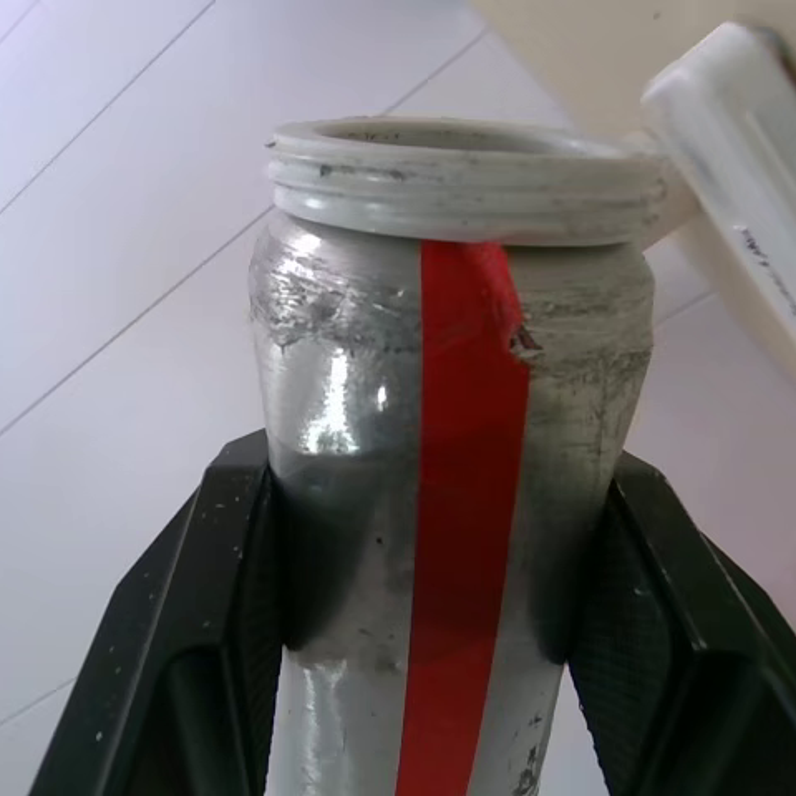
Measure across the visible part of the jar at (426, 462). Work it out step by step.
Real size ≈ 3.8 cm
Opposite edges: (271, 450), (610, 477)
Size in pixels = sqrt((610 - 271)^2 + (477 - 450)^2) = 340 px
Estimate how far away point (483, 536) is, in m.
0.068
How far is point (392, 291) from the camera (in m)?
0.061
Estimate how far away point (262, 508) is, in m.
0.074
